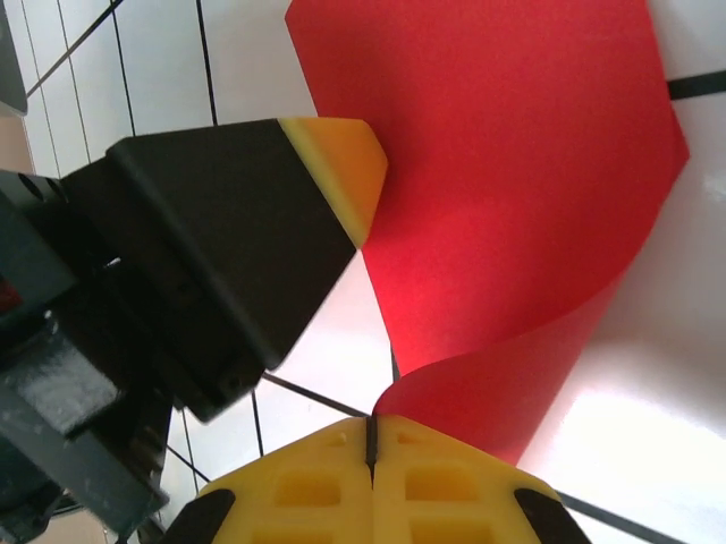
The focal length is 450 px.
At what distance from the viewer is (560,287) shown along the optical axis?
0.108 meters

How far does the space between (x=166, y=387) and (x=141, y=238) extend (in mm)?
36

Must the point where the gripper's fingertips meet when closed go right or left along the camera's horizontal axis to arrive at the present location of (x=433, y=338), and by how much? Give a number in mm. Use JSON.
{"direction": "right", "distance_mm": 20}

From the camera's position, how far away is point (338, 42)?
142mm

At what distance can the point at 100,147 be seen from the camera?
0.320 metres

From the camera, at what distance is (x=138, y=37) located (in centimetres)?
24.1

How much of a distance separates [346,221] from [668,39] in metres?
0.074

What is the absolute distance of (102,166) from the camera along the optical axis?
0.300 ft

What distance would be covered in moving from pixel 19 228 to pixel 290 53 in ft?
0.380

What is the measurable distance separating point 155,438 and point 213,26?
172 millimetres

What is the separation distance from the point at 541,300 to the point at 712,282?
0.035 meters

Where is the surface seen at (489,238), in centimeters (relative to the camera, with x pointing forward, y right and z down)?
(11.9, 3.4, -1.0)

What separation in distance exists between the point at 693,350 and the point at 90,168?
13.0 cm

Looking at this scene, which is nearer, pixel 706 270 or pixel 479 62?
pixel 706 270

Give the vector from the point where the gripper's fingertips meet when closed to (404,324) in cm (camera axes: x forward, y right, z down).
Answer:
(5.3, 1.2, -1.9)

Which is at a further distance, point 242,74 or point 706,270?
point 242,74

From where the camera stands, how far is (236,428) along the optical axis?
253mm

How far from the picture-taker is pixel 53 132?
0.398 metres

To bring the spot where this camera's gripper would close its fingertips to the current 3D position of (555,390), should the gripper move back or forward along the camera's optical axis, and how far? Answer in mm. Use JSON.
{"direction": "forward", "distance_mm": 19}

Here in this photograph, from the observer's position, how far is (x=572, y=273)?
0.347 ft

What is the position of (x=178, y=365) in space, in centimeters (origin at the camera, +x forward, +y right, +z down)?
(10.3, -4.2, 2.0)

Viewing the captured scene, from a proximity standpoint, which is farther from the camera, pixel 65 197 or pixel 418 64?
pixel 418 64

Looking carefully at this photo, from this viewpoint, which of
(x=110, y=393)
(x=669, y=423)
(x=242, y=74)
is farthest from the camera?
(x=242, y=74)

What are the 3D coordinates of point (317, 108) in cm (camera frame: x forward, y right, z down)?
(15.5, -1.6, -5.8)

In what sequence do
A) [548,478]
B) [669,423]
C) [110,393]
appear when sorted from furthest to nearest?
[548,478], [669,423], [110,393]

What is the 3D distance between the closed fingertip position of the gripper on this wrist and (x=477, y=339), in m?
0.049

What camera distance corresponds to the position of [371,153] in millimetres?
127
